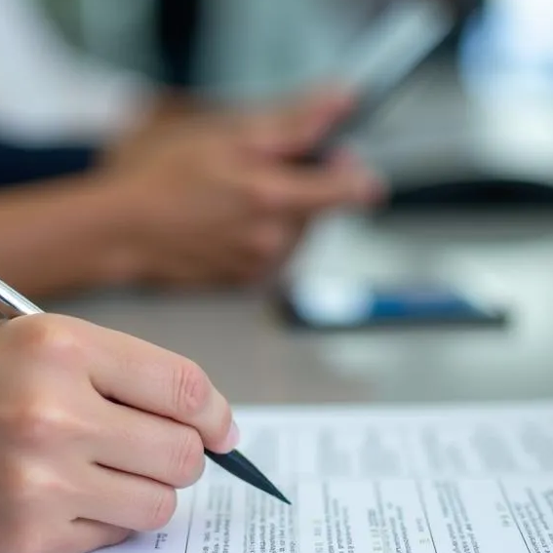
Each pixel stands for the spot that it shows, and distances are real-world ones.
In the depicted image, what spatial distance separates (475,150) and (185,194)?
88 cm

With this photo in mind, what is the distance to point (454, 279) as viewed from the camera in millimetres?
1116

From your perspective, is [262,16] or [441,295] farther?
[262,16]

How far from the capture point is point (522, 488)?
0.54 metres

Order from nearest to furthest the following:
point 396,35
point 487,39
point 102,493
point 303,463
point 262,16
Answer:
1. point 102,493
2. point 303,463
3. point 396,35
4. point 487,39
5. point 262,16

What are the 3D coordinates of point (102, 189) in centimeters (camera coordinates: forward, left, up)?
(109, 16, 8)

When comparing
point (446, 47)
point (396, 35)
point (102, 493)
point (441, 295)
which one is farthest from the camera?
point (446, 47)

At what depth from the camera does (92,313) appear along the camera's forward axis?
1028 millimetres

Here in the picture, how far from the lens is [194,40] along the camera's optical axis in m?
5.48

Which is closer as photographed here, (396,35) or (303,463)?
(303,463)

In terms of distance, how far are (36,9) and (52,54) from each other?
2932 millimetres

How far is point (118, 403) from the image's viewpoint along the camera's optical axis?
0.50m

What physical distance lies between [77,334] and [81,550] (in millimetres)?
92

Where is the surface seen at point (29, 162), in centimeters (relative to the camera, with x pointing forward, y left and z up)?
(144, 30, 14)

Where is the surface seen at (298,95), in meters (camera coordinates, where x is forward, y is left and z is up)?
(2.06, -0.04, 0.32)

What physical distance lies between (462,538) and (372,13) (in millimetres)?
2174

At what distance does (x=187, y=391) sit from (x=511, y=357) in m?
0.39

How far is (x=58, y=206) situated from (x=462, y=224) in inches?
22.7

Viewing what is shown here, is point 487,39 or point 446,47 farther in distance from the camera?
point 487,39

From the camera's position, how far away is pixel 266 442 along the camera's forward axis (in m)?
0.63

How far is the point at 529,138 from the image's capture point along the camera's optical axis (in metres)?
2.03

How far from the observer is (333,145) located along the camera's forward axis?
1.18 m

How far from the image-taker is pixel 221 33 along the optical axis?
5.54m
